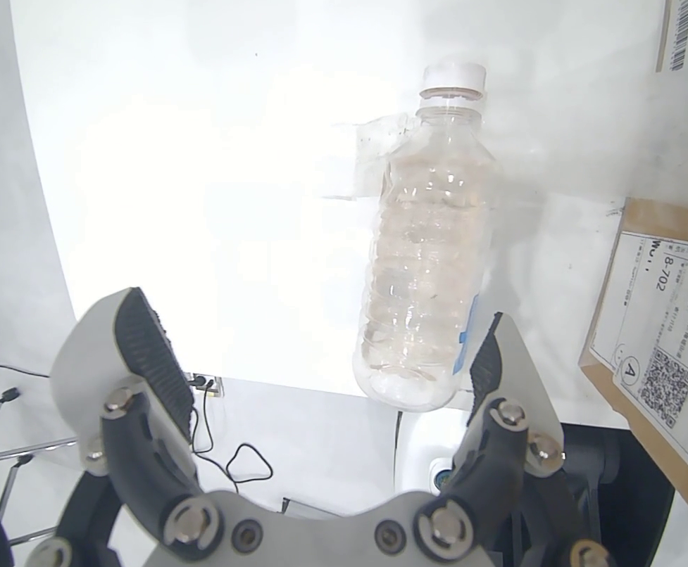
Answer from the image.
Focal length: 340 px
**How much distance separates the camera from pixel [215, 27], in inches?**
8.2 inches.

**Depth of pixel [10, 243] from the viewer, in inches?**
41.8 inches from the camera.

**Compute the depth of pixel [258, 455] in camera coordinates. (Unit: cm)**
Somewhere near 111.8 centimeters.

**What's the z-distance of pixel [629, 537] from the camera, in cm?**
56.3 centimeters or so.

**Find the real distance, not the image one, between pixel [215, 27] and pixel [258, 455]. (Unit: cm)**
About 120.5 centimeters, straight-line.

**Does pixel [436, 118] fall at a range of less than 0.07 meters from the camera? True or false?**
False

